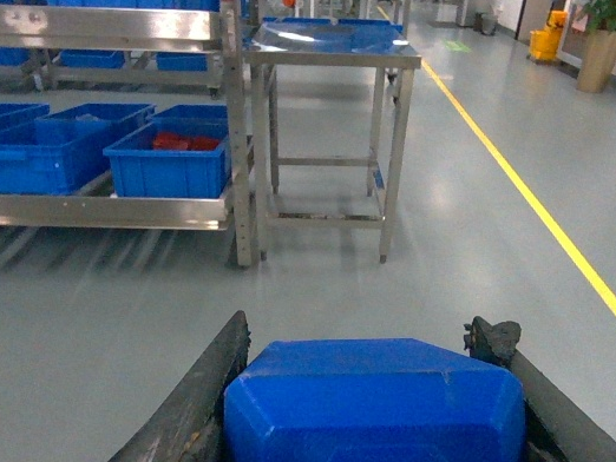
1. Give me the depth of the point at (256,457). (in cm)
Roughly 6.2 cm
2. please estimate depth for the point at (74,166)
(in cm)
Roughly 160.6 cm
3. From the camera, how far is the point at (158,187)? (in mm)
Roughly 1539 mm
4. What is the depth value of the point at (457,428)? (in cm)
Roughly 6.2 cm
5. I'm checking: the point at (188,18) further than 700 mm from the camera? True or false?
True
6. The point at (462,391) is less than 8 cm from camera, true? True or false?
True
